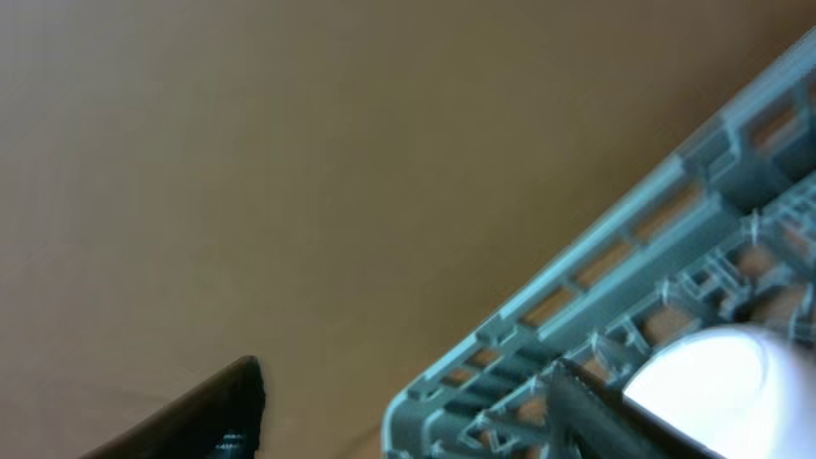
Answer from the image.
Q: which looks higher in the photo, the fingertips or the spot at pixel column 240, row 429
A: The fingertips.
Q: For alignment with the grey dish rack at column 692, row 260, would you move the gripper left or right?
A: Right.
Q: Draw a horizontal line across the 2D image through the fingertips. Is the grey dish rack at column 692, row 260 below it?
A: No.
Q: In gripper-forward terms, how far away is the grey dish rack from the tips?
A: 0.182 m.
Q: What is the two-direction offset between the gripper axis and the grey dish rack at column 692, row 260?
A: Right 0.201 m; down 0.069 m.
